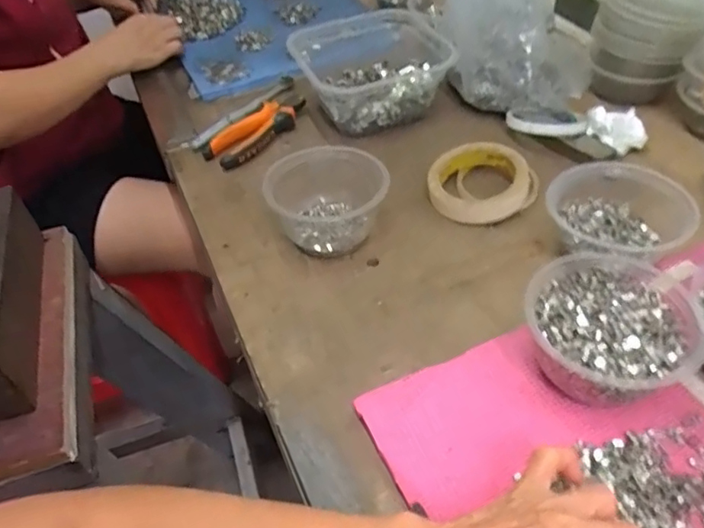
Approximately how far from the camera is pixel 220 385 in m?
0.99

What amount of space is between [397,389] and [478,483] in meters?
0.08

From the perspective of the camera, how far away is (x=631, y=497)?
36.7cm

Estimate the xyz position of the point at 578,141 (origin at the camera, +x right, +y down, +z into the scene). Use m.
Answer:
(0.243, -0.131, 0.627)

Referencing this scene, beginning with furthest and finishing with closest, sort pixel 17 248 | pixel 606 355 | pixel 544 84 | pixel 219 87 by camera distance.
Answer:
pixel 219 87 > pixel 544 84 > pixel 17 248 > pixel 606 355

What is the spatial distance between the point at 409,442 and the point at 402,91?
1.373 ft

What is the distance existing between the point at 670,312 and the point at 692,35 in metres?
0.39

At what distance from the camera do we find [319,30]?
748mm

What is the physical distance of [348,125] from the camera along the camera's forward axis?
68.5 centimetres

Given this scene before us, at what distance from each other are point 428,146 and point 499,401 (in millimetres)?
374

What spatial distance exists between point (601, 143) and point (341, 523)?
49.0 cm

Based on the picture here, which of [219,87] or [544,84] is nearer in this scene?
[544,84]

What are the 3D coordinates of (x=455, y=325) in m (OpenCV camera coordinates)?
(0.088, 0.052, 0.494)

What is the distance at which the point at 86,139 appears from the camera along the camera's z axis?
88.2cm

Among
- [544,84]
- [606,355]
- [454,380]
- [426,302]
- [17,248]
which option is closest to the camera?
[606,355]

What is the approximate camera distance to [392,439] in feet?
1.32

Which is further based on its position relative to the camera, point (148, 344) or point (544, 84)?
point (148, 344)

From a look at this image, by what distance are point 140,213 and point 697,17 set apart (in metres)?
0.70

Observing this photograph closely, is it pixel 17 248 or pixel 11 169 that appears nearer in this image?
pixel 17 248

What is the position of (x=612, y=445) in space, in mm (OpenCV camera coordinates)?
(175, 122, 393)

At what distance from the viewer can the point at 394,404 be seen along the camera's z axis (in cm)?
41.8

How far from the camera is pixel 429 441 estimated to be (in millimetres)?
403

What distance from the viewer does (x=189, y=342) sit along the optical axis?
1153 mm
